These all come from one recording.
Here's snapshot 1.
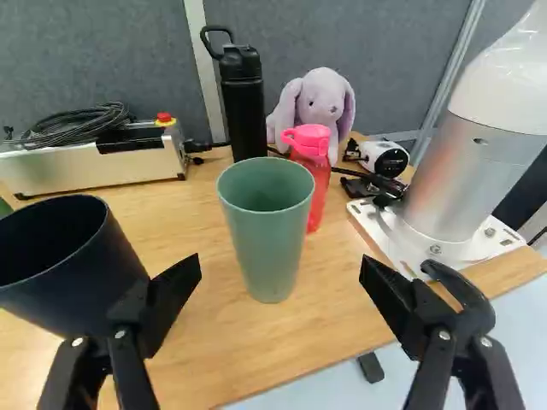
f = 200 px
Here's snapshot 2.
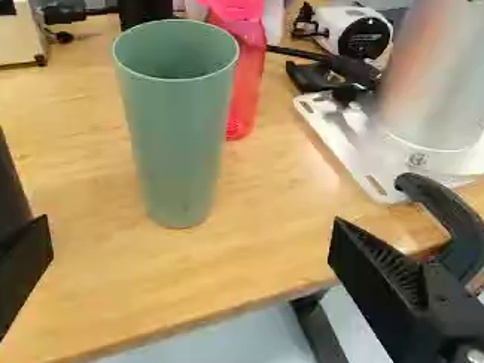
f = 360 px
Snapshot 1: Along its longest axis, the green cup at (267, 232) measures 151 mm.
